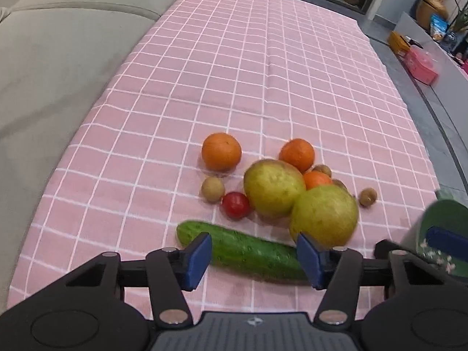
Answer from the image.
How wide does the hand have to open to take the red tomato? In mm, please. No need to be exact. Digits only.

28

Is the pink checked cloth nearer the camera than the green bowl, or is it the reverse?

green bowl

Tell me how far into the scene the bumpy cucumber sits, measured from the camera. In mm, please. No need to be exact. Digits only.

240

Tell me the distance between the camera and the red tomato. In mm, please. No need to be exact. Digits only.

283

